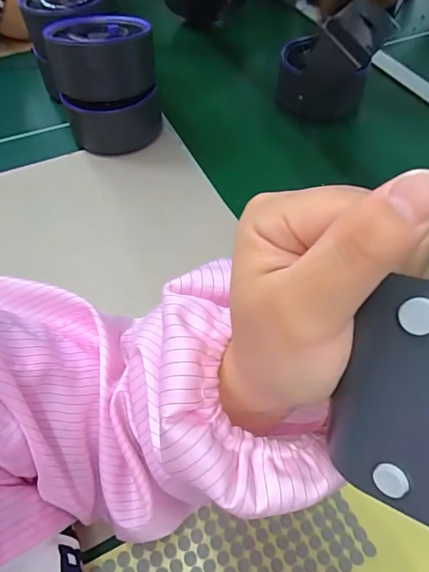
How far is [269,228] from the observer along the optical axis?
0.14m

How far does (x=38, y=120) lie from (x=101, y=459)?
61.0 cm

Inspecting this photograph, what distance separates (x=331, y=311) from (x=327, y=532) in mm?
303

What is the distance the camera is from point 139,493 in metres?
0.29

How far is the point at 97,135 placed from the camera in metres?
0.77

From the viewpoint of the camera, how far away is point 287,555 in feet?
1.13

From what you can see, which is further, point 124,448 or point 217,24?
point 217,24

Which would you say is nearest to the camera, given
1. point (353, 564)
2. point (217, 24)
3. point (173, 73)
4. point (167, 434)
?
point (167, 434)

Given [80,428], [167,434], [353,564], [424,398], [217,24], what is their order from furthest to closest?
[217,24] > [353,564] > [80,428] > [167,434] > [424,398]

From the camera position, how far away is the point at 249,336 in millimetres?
144

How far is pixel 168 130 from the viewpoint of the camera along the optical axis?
0.69m

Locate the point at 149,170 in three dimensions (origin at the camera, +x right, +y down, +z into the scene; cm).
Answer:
(-9.6, -17.0, 64.9)

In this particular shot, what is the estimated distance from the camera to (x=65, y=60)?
580 mm

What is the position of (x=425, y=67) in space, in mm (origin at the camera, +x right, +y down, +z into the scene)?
(467, -482, 971)

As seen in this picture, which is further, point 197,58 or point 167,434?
point 197,58

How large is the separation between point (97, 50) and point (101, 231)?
9.73 inches

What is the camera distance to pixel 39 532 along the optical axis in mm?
252

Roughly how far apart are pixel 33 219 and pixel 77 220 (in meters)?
0.06

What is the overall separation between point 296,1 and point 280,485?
1082 mm

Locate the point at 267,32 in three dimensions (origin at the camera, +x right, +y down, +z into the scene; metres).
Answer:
(0.123, -0.585, 1.014)

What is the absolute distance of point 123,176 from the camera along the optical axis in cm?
65.4

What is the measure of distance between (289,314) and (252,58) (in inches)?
35.73

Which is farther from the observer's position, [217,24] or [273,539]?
[217,24]
